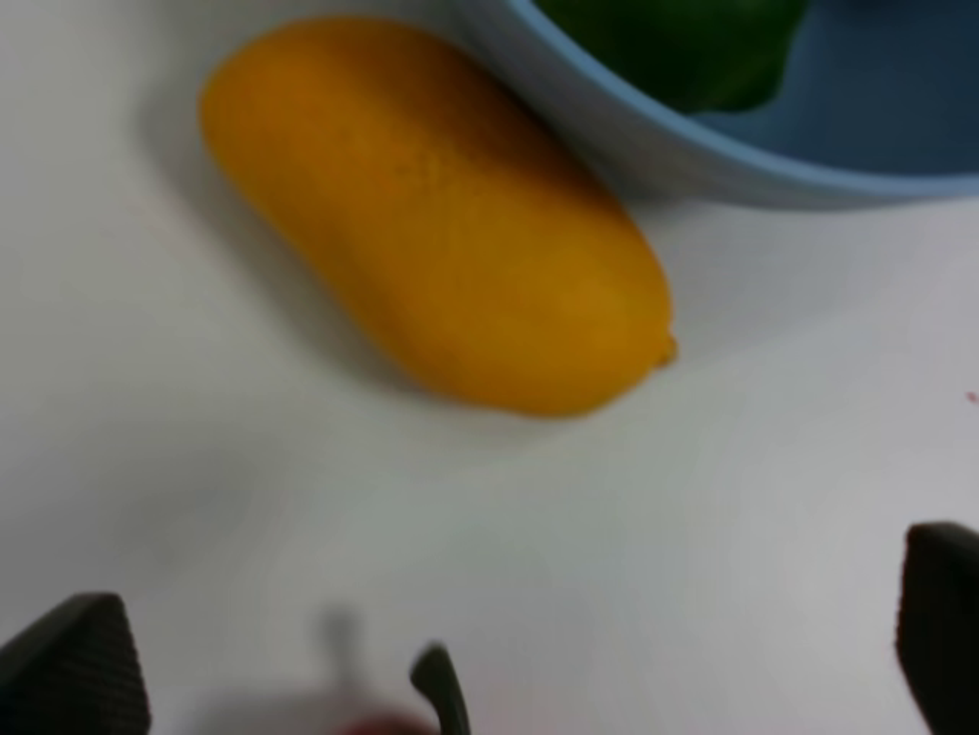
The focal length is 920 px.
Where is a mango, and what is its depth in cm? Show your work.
Pixel: (436, 213)
Opposite edges: (260, 36), (619, 396)
Apparent size = sqrt((619 - 260)^2 + (396 - 36)^2) = 508 px
Actual size ≈ 10.2 cm
Depth = focal length * actual size / apparent size = 920 * 10.2 / 508 = 18.5 cm
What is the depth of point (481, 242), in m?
0.177
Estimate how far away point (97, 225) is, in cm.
20.0
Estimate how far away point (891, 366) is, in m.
0.233
